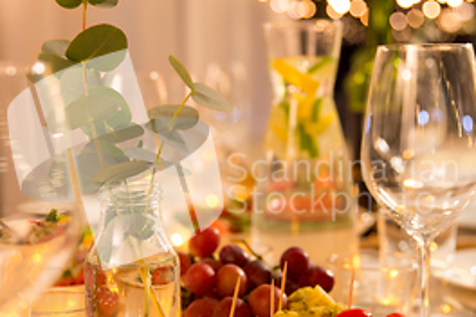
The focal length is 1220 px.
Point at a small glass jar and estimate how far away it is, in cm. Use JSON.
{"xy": [130, 290], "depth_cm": 75.3}
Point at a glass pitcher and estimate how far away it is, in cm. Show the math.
Position in the image: (303, 148)
Edges: (302, 22), (314, 262)
Size in the image = √((314 − 302)² + (262 − 22)²) = 240 px
True size ≈ 21.4 cm
Depth = focal length × true size / size in the image = 1220 × 21.4 / 240 = 108.8 cm
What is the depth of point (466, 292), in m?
1.007
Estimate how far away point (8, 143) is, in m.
0.703
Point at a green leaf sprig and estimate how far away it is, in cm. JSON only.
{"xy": [103, 56], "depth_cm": 76.7}
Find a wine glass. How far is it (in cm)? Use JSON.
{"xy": [426, 148], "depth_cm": 82.6}
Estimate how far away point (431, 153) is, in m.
0.826
